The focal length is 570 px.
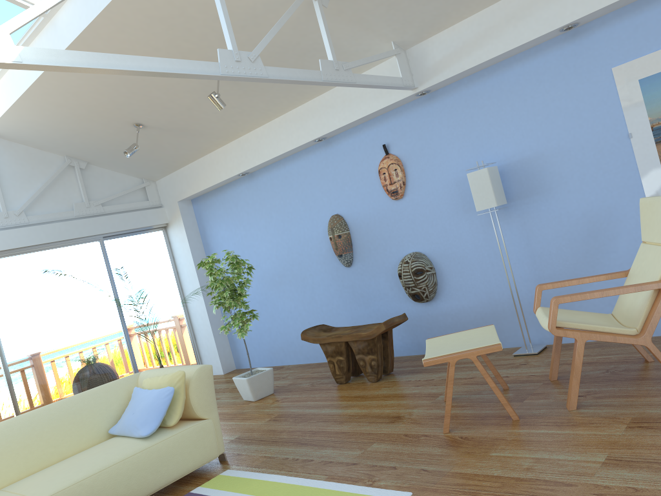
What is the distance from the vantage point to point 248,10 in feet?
13.6

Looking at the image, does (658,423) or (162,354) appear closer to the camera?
(658,423)

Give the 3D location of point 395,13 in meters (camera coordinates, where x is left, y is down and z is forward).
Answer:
(-0.47, -1.71, 4.18)

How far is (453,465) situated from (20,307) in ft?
16.1

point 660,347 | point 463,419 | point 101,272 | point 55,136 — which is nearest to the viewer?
point 463,419

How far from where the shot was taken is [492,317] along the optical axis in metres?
4.75

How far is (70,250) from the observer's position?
6350 millimetres

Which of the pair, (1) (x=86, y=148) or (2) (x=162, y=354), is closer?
(1) (x=86, y=148)

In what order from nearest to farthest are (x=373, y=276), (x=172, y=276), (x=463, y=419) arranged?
(x=463, y=419) → (x=373, y=276) → (x=172, y=276)

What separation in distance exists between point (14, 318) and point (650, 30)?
606 cm

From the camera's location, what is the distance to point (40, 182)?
6.29 meters

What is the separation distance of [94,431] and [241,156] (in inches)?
129

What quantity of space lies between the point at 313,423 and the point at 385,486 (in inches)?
53.7

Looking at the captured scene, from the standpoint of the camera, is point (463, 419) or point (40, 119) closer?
point (463, 419)

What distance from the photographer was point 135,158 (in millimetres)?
6590

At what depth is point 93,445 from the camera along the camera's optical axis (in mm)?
3702

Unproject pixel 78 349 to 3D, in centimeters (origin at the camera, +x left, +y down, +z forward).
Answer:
(274, 110, 621)

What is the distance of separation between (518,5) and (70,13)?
11.0ft

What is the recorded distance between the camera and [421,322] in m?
5.22

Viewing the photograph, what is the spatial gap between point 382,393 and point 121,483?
1963mm

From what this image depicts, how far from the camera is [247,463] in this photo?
142 inches

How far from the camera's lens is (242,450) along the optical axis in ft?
12.7

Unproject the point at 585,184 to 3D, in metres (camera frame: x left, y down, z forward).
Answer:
(-1.82, -0.45, 4.09)
